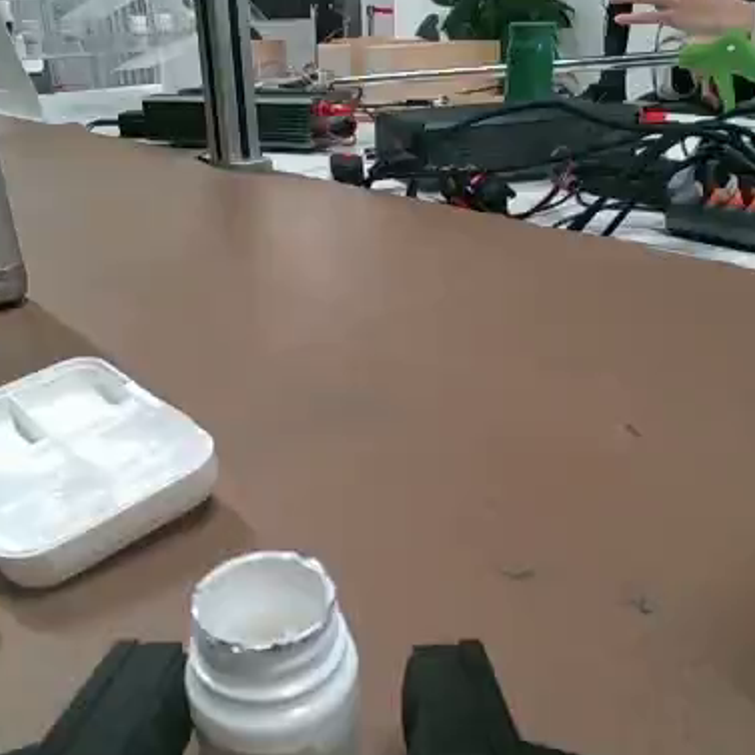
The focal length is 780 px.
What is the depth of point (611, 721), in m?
0.180
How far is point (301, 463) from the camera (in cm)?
28.6
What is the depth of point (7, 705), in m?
0.189
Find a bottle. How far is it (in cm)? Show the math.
Position in the image: (273, 665)
Endpoints: (191, 706), (357, 703)
Apparent span = sqrt((357 - 191)^2 + (706 - 703)^2) = 166 px
Actual span ≈ 2.9 cm
Depth = focal length * actual span / apparent span = 780 * 2.9 / 166 = 13.6 cm
